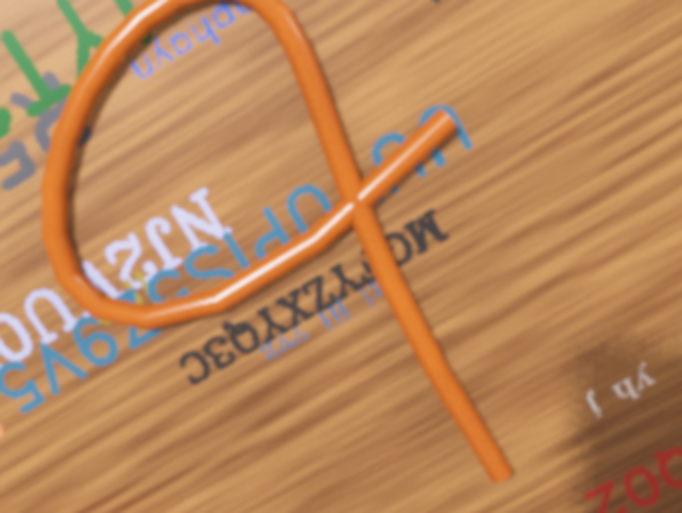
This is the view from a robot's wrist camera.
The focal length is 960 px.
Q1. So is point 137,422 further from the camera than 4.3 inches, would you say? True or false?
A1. True

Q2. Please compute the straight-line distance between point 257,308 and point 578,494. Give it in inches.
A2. roughly 3.8 inches

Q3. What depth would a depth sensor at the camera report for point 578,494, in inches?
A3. The camera is 9.7 inches from point 578,494.

